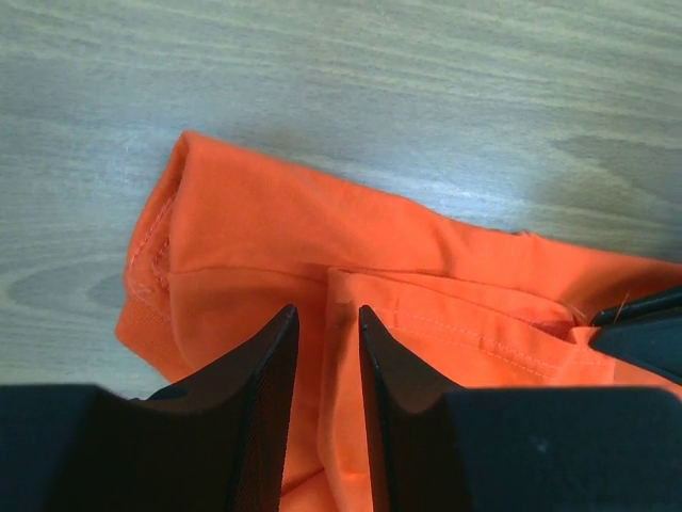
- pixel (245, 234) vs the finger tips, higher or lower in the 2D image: Higher
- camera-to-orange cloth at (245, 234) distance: 0.147 metres
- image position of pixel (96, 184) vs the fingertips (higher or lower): Higher
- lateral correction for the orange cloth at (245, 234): Left
